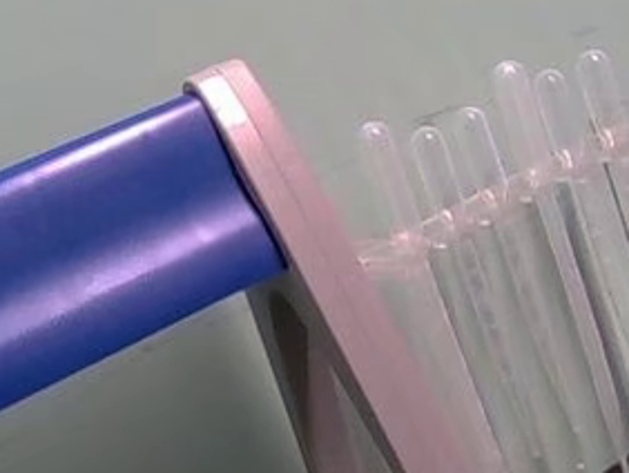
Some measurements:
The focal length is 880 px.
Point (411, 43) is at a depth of 488 millimeters.
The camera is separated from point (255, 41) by 452 millimeters.
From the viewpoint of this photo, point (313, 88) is 467 millimeters away.
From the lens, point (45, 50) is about 411 millimeters away.
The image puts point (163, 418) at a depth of 414 millimeters.
